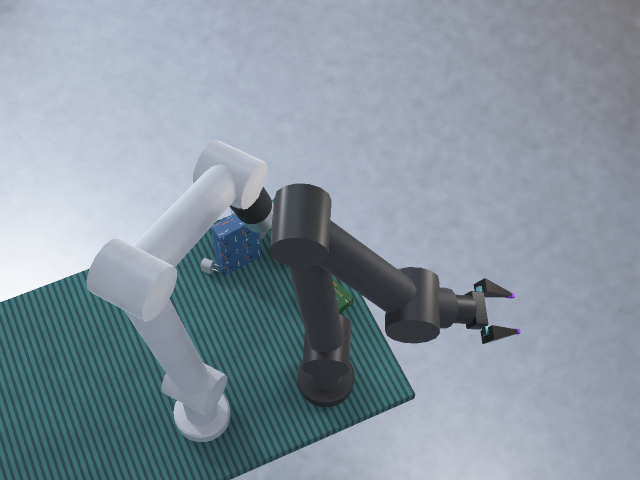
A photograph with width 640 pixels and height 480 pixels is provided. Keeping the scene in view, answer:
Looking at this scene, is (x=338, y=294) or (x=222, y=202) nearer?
(x=222, y=202)

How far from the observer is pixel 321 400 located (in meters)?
2.055

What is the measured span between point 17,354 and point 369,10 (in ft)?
7.071

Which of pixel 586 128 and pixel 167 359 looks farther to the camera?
pixel 586 128

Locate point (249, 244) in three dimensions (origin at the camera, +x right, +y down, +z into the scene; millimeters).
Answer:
(-158, 10, 2194)

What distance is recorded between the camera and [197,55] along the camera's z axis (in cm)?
363.9

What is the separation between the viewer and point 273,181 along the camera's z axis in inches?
132.08

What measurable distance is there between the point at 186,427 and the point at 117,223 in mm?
1377

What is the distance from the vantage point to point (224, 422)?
202.8cm

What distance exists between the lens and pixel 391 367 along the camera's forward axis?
2.131 metres

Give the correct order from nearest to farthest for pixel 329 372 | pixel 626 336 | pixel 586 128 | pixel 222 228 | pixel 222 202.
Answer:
pixel 222 202
pixel 329 372
pixel 222 228
pixel 626 336
pixel 586 128

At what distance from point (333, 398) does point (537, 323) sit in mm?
1227

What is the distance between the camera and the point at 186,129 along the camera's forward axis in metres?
3.464

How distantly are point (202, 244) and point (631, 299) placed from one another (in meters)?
1.541

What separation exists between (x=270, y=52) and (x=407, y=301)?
7.176 feet

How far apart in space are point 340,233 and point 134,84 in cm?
218.9

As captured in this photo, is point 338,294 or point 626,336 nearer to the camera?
point 338,294

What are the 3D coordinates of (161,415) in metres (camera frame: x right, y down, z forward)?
(-0.335, 0.371, 2.070)

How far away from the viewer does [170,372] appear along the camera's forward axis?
5.699 feet

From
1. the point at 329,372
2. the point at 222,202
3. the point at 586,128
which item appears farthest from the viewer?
the point at 586,128

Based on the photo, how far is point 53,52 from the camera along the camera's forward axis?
3.639 m

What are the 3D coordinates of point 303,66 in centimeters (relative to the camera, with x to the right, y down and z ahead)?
(-6.1, -64.1, 361.7)

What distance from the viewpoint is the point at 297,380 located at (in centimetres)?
208.9
